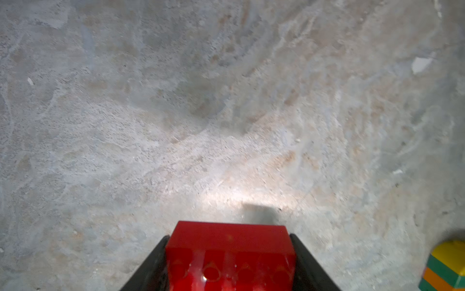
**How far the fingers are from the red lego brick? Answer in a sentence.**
It measures 20 mm.

